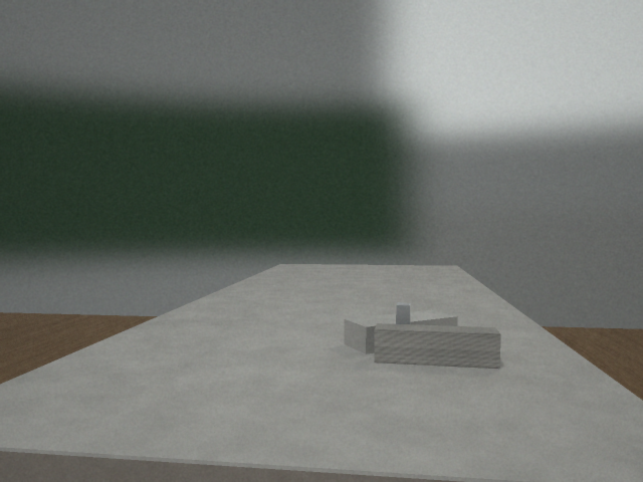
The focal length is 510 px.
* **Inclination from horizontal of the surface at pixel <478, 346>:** 90 deg
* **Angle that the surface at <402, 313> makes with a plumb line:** 0 deg
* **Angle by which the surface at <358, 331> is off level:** 90 deg
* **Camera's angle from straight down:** 87 deg
